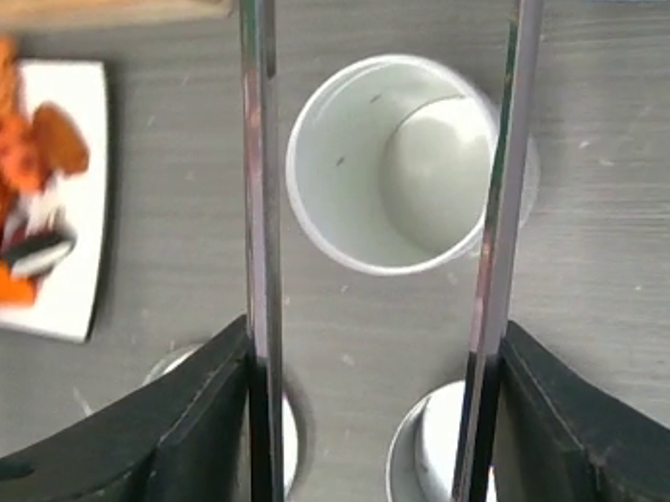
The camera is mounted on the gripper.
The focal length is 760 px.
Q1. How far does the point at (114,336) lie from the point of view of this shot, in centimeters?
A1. It's about 61.3 cm away.

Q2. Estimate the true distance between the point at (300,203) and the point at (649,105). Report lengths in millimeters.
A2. Somewhere around 234 mm.

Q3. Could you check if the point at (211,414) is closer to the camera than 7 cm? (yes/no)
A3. No

